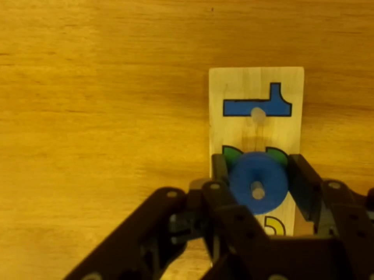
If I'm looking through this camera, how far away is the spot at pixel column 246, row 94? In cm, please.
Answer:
16.8 cm
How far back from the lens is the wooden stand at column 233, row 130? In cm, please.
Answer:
17.4 cm
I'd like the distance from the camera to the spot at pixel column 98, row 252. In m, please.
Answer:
0.088 m
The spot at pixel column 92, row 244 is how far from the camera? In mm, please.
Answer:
212 mm
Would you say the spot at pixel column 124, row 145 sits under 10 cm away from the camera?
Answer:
nope
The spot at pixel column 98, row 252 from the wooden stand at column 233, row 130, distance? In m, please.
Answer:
0.109 m
